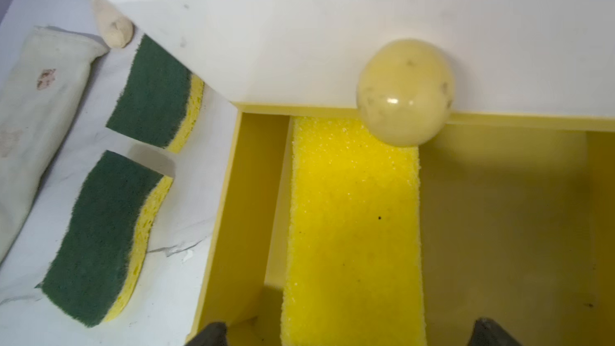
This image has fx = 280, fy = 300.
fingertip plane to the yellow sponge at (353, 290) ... 0.038 meters
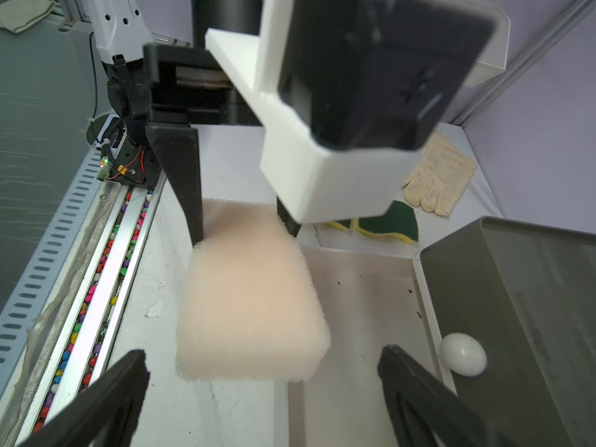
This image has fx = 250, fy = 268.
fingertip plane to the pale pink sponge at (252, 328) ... 0.015 meters
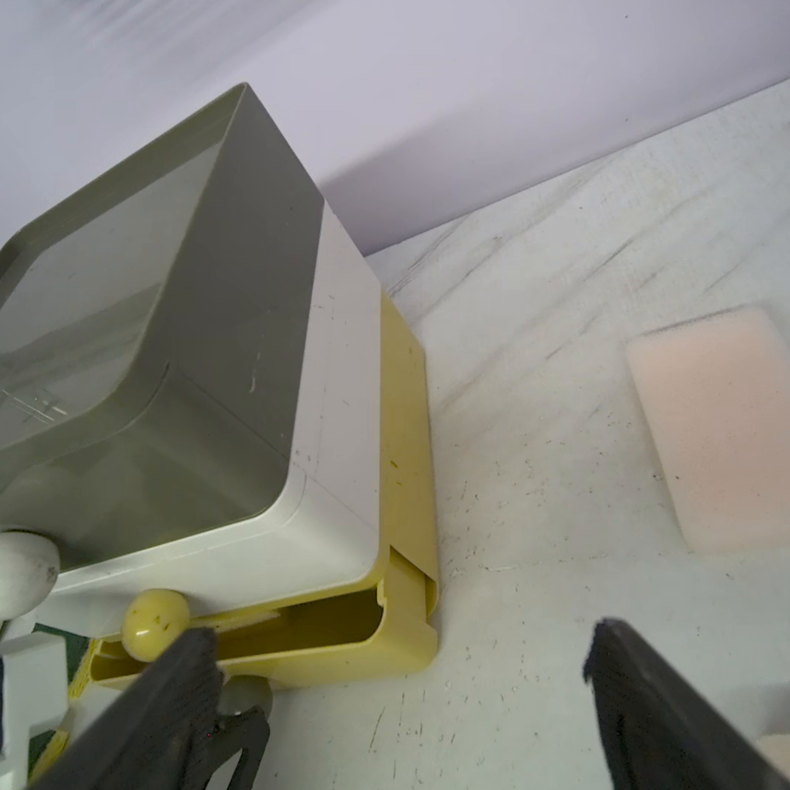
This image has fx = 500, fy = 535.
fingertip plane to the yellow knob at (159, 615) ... 0.087 meters
